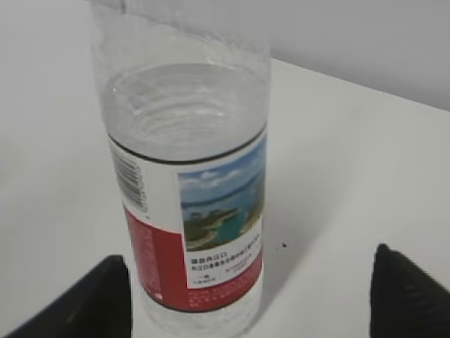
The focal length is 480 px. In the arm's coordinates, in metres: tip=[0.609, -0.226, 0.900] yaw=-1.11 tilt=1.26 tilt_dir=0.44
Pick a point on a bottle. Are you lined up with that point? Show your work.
Bottle: pixel (169, 91)
Spot straight below the gripper: below the picture
Gap right in the picture ≈ -0.027 m
Gap up in the picture ≈ 0.065 m
Picture right, in the arm's axes = (cos(yaw), sin(yaw)) = (cos(-1.11), sin(-1.11)) = (0.445, -0.896)
Picture up, in the arm's axes = (-sin(yaw), cos(yaw)) = (0.896, 0.445)
Move = gap right × picture right + gap up × picture up = -0.027 × (0.445, -0.896) + 0.065 × (0.896, 0.445) = (0.046, 0.053) m
Goal = tip + move = (0.609, -0.226) + (0.046, 0.053) = (0.655, -0.173) m
Distance to move = √(0.046² + 0.053²) = 0.070 m
Lined up (within 0.02 m)? 0.070 ≥ 0.02, so no
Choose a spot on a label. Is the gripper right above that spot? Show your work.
Label: pixel (193, 214)
Spot straight below the gripper: below the picture
Gap right in the picture ≈ -0.018 m
Gap up in the picture ≈ 0.049 m
Picture right, in the arm's axes = (cos(yaw), sin(yaw)) = (cos(-1.11), sin(-1.11)) = (0.445, -0.896)
Picture up, in the arm's axes = (-sin(yaw), cos(yaw)) = (0.896, 0.445)
Move = gap right × picture right + gap up × picture up = -0.018 × (0.445, -0.896) + 0.049 × (0.896, 0.445) = (0.036, 0.038) m
Goal = tip + move = (0.609, -0.226) + (0.036, 0.038) = (0.645, -0.188) m
Distance to move = √(0.036² + 0.038²) = 0.052 m
Lined up (within 0.02 m)? 0.052 ≥ 0.02, so no
